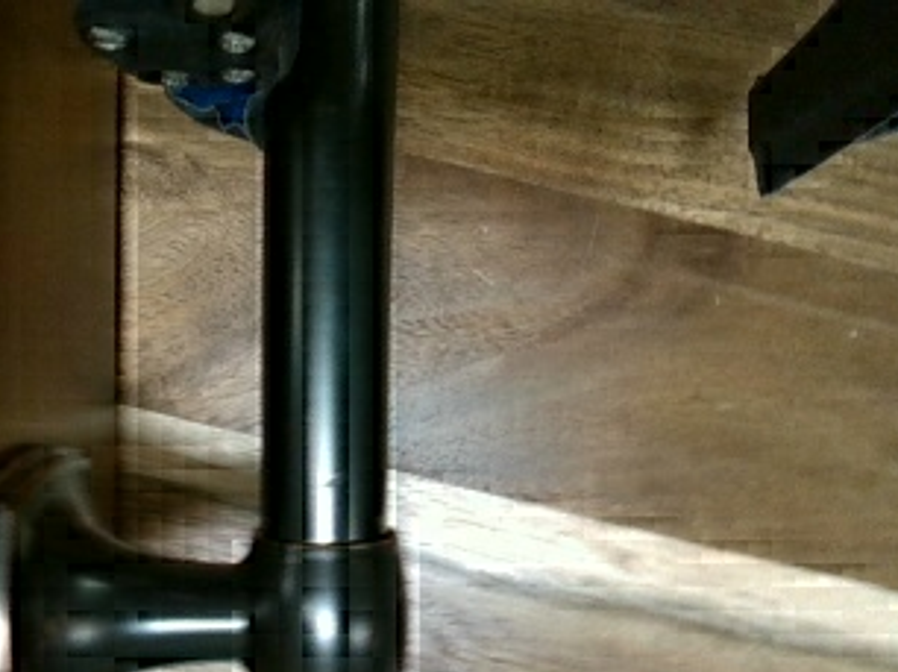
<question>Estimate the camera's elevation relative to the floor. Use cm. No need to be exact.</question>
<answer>21</answer>
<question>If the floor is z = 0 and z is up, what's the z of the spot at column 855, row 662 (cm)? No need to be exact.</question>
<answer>0</answer>
